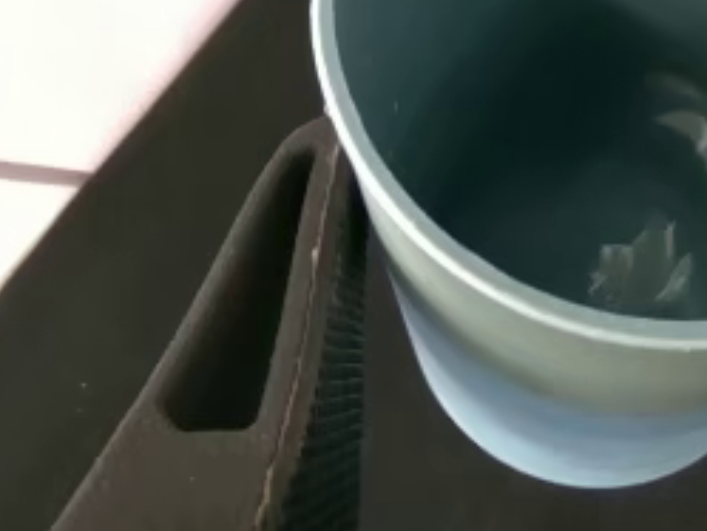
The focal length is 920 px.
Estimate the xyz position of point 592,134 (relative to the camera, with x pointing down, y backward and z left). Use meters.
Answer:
(-0.022, -0.151, -0.041)

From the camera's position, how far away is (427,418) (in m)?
0.312

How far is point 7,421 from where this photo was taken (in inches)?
16.85

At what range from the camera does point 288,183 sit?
11.1cm

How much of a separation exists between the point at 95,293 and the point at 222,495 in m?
0.335

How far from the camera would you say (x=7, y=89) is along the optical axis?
349 mm

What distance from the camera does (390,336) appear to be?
321 millimetres

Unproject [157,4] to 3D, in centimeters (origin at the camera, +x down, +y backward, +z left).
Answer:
(-9.7, -35.3, 7.0)

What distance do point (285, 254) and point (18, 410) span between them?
13.77 inches

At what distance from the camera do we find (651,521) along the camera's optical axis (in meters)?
0.269

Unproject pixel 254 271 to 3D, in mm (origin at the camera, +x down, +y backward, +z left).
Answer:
(0, -102, 10)

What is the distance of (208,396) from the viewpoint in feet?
0.303

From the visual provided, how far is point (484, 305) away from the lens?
0.263 ft

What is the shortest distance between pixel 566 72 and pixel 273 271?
0.215 feet

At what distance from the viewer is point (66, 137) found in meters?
0.384
